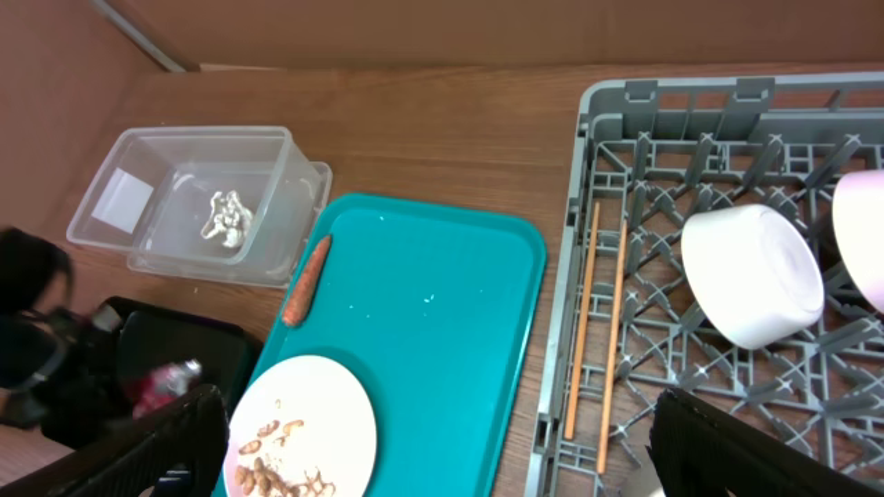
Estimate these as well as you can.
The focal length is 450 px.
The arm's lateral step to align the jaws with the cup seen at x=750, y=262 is 22.8 cm right.
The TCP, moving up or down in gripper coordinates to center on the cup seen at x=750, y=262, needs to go 7.5 cm down.
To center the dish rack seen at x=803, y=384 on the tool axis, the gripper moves 30.1 cm right and 18.5 cm down.
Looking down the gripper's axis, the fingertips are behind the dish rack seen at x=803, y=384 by 21.7 cm.
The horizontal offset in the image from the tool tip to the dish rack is 30.1 cm right.
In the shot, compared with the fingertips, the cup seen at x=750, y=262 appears higher.
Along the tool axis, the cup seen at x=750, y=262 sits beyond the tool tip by 22.2 cm.
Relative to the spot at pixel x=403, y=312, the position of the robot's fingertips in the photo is lower.
